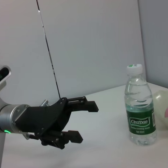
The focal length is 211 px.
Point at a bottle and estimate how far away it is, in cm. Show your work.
Location: (141, 112)
Opposite edges: (134, 64), (143, 145)
Span in the image = sqrt((143 - 134)**2 + (145 - 64)**2) = 81 px
Physical span ~ 17.9 cm
Distance from the camera = focal length * physical span / span in the image = 211 * 17.9 / 81 = 46.6 cm
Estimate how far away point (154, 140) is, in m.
0.477
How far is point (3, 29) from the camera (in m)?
0.790
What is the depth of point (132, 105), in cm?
45.3
